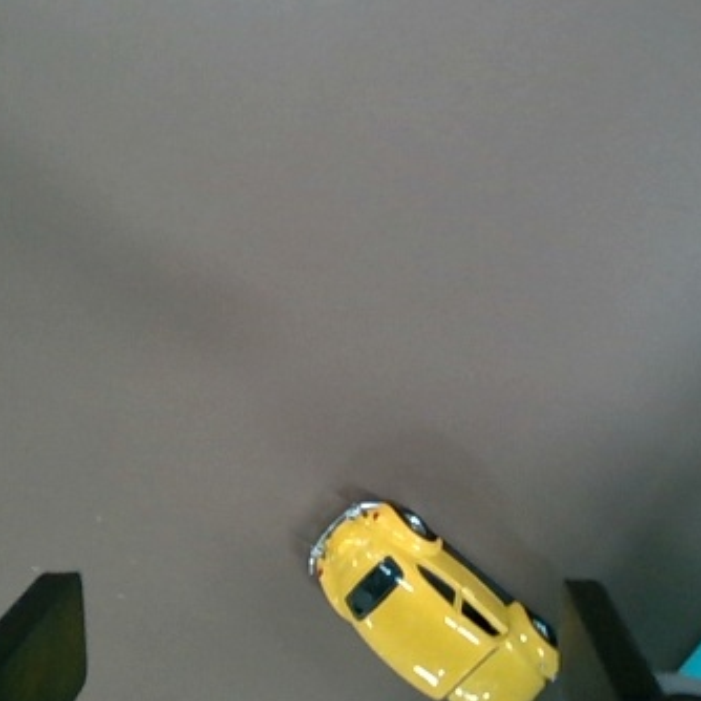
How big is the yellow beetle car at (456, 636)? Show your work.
Physical span ≈ 10.7 cm
Endpoints: (325, 528), (534, 700)
Span in pixels = √((534 - 325)² + (700 - 528)²) = 271 px
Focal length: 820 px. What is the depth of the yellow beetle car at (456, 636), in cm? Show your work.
Distance from the camera = focal length × physical span / span in pixels = 820 × 10.7 / 271 = 32.4 cm
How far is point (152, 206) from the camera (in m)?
0.310
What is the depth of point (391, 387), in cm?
32.1
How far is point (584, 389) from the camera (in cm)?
31.9
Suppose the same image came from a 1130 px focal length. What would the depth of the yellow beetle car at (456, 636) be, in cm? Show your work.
Distance from the camera = focal length × physical span / span in pixels = 1130 × 10.7 / 271 = 44.6 cm
